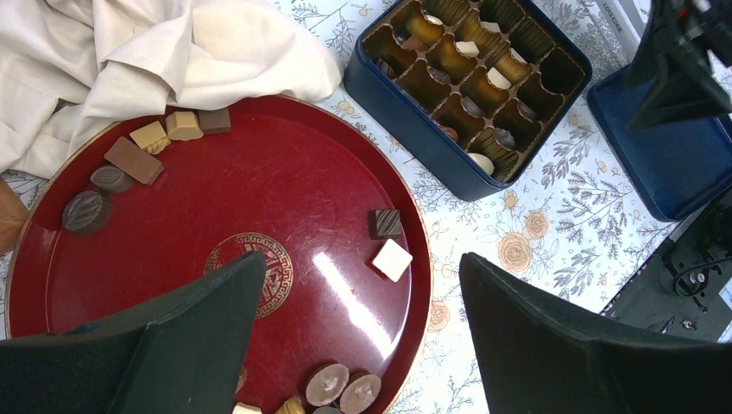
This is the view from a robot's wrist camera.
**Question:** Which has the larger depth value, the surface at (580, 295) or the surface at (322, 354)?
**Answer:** surface at (580, 295)

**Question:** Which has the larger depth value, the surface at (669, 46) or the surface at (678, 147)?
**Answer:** surface at (678, 147)

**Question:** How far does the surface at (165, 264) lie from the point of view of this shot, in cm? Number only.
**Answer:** 28.6

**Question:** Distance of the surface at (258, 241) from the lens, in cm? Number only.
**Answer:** 30.6

